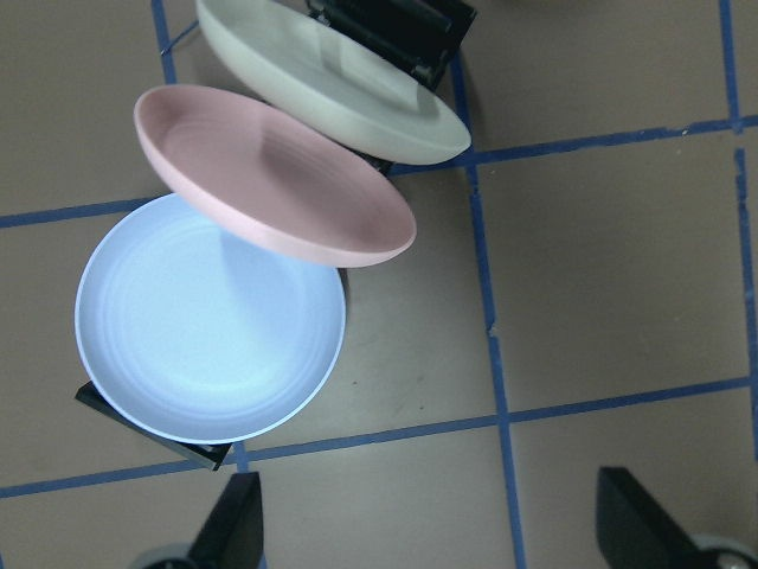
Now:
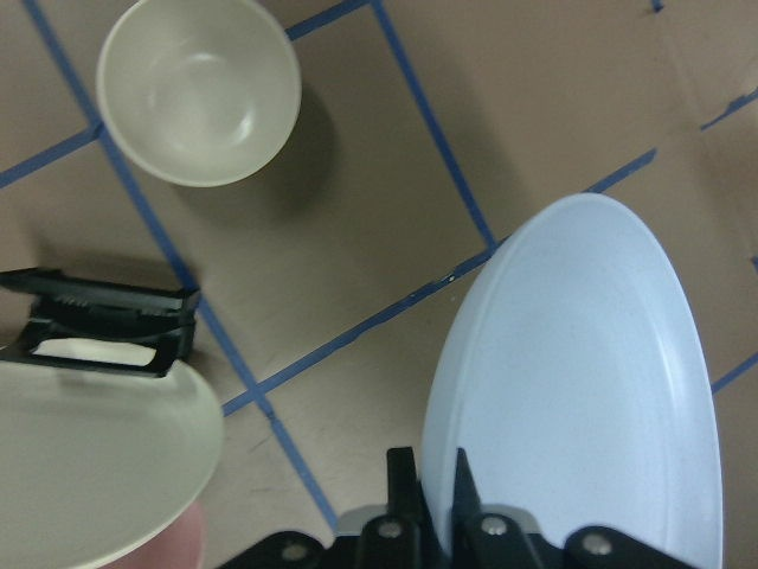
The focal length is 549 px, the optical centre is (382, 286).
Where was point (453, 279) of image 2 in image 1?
[685, 133]
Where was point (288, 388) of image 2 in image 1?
[497, 169]
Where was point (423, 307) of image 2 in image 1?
[646, 148]
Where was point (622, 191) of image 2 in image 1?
out of view
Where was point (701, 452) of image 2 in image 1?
out of view
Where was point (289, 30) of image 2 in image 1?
out of view
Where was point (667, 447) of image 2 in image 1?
out of view
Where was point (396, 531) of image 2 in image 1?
on the gripper
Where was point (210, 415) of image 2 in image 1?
[450, 131]
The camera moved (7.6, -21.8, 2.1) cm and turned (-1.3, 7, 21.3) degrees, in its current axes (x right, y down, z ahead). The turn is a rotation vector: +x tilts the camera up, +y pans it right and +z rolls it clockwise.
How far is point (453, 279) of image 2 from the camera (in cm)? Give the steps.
In image 1: (685, 133)
Lens distortion: small
Without the rotation = (685, 133) rotated by (1.3, -7, -21.3) degrees = (533, 44)
Disparity in y = 44 - 279 = -235 px
Pixels from centre = 44 - 286 = -242 px
Depth = (focal length * move down - pixels from centre * move ahead) / disparity = (549 * (-21.8) - (-242) * 2.1) / (-235) = (-11968.2 - (-508.2)) / (-235) = -11460 / (-235) = 48.8 cm
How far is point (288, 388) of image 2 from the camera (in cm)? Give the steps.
In image 1: (497, 169)
Lens distortion: small
Without the rotation = (497, 169) rotated by (1.3, -7, -21.3) degrees = (378, 136)
Disparity in y = 136 - 388 = -252 px
Pixels from centre = 136 - 286 = -150 px
Depth = (focal length * move down - pixels from centre * move ahead) / disparity = (549 * (-21.8) - (-150) * 2.1) / (-252) = (-11968.2 - (-315)) / (-252) = -11653.2 / (-252) = 46.2 cm
